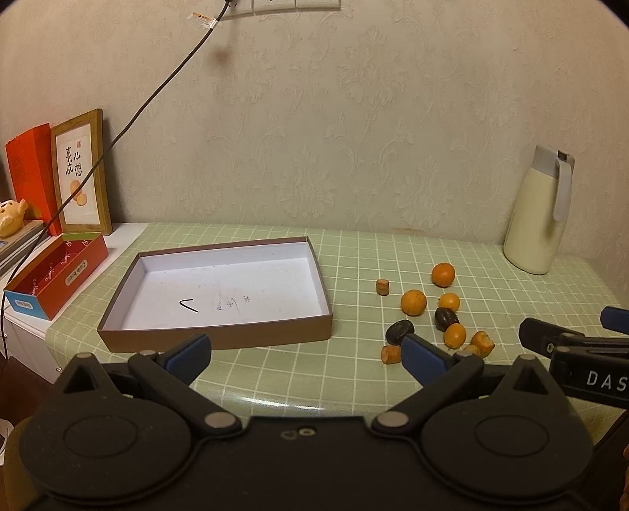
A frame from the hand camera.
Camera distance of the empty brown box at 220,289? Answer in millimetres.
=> 471
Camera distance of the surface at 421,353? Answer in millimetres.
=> 116
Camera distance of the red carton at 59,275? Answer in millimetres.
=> 408
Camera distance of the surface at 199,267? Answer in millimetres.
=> 523
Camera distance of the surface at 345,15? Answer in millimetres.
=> 413
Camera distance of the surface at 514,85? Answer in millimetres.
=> 418
